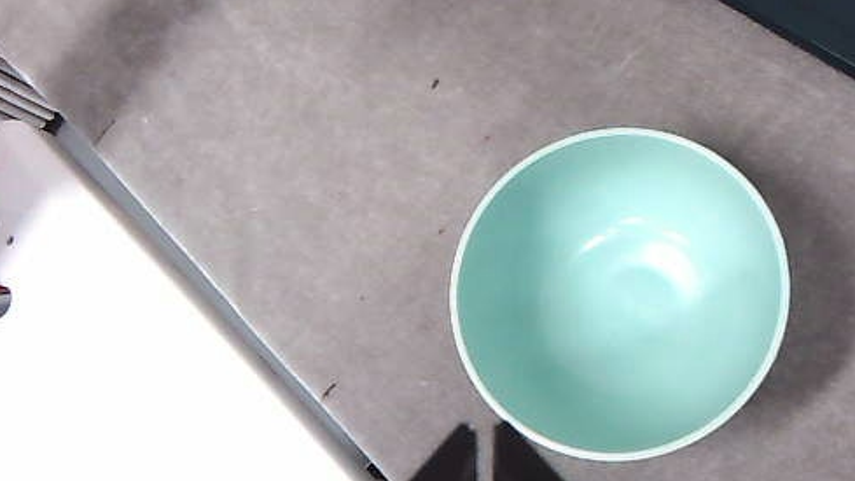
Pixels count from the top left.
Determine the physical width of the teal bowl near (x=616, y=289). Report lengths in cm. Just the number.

11.9

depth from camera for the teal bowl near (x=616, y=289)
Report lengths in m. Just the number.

0.334

